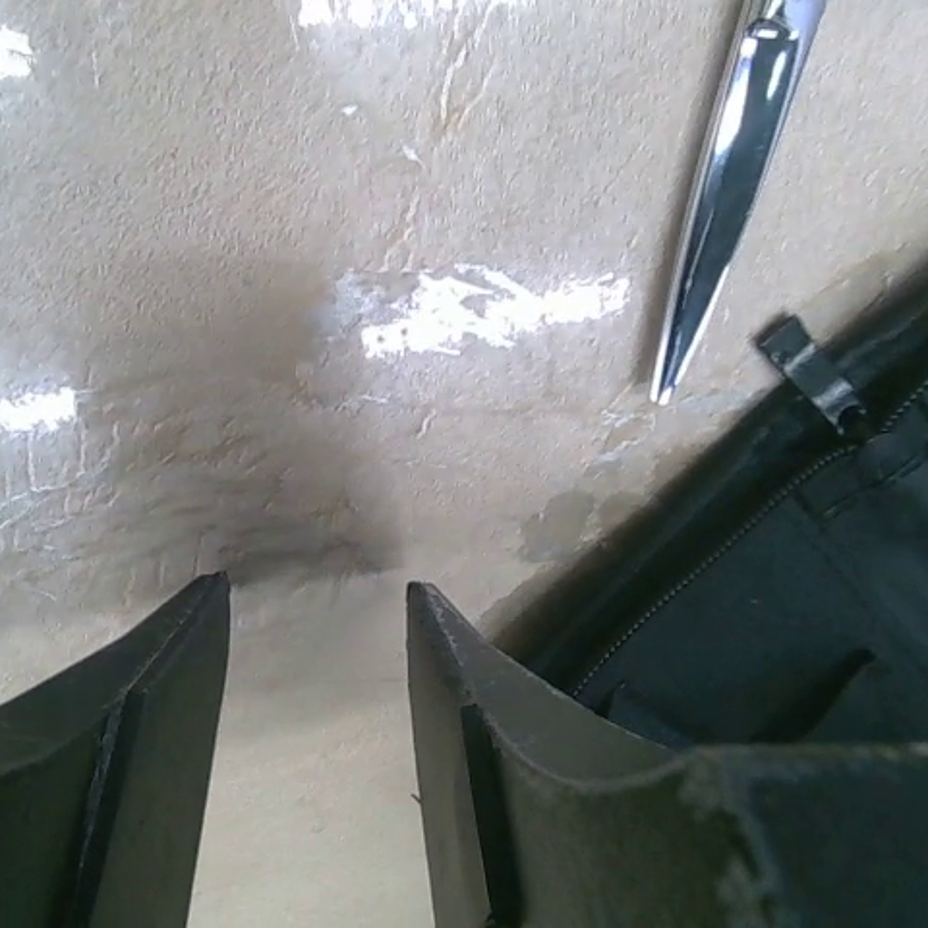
Along the gripper's pointing direction, the scissors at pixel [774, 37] lie ahead of the fingertips by 5 centimetres.
Laterally, the scissors lie away from the gripper tips by 7 centimetres right.
